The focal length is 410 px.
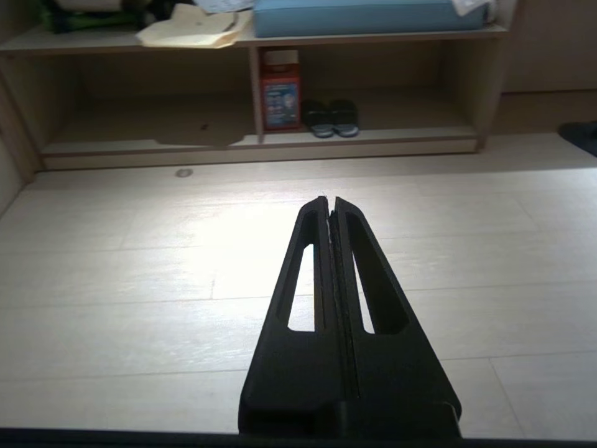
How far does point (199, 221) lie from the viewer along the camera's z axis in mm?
1228

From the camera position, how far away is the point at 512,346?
0.87m

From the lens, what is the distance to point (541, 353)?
858 millimetres

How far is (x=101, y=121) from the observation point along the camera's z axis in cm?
159.5

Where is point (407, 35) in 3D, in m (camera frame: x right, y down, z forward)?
(0.335, -0.577, 1.243)

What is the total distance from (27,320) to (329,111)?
1.19m

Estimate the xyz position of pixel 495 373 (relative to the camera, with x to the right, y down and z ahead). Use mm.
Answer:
(404, 305, 824)

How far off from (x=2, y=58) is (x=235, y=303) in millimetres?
1076

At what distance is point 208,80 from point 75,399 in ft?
4.49

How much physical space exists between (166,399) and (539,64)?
200.8cm

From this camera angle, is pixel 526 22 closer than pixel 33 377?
No

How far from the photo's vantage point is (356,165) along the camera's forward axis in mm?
1456

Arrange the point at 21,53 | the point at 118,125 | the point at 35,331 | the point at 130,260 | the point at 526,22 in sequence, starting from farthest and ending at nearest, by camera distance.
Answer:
the point at 526,22
the point at 118,125
the point at 21,53
the point at 130,260
the point at 35,331

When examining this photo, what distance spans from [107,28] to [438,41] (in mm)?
1284

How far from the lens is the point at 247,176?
4.632ft

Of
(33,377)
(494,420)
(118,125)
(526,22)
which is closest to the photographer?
(494,420)

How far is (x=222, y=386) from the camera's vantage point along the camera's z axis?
2.683 feet

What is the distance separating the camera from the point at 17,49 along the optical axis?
3.970 feet

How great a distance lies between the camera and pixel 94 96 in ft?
5.82

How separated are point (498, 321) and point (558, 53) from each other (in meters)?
1.49

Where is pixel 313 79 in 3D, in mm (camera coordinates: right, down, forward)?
(66, -636, 1787)

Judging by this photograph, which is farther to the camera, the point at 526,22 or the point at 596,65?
the point at 596,65
